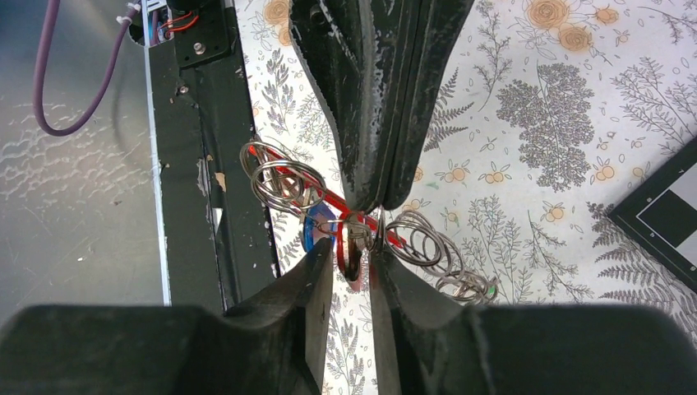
- How far is it from the point at (556, 214) over to the point at (99, 202) in inches? Return JSON.
- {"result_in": 19.5}
- How far off is the point at (294, 220) from whoever took this picture in inches? Return JSON.
- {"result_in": 14.5}
- Tell me if the point at (99, 202) is farther away than the point at (625, 209). Return JSON.
- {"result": true}
- How far away does the point at (263, 267) sit from the point where this was shot in inches? Return JSON.
- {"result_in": 14.3}
- What is the distance between the camera and the point at (351, 324) in inches? Return JSON.
- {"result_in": 13.2}
- If I'm looking through this camera, how far away is the point at (550, 237) in inches? Return JSON.
- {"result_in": 12.6}
- Distance of the point at (556, 214) from the lens in inches? Return JSON.
- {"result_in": 12.7}
- Roughly how far is the point at (351, 324) from the point at (263, 267) in the actual scene in inches? Return JSON.
- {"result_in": 4.2}
